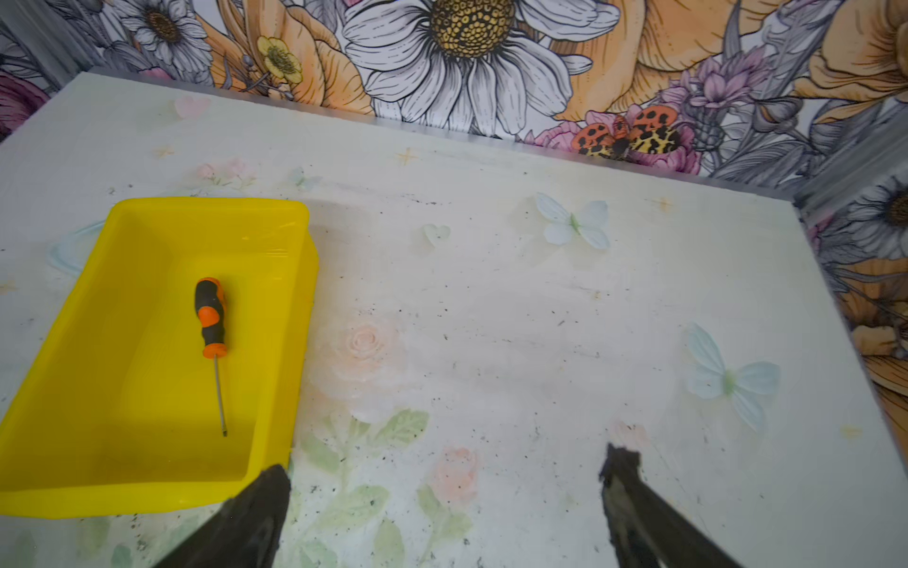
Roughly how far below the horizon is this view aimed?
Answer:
61°
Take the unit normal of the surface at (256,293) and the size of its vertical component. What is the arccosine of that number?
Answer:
1°
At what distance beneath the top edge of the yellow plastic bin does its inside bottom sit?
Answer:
7.2 cm
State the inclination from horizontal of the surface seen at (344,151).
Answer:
0°
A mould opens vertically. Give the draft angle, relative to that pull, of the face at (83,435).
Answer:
3°
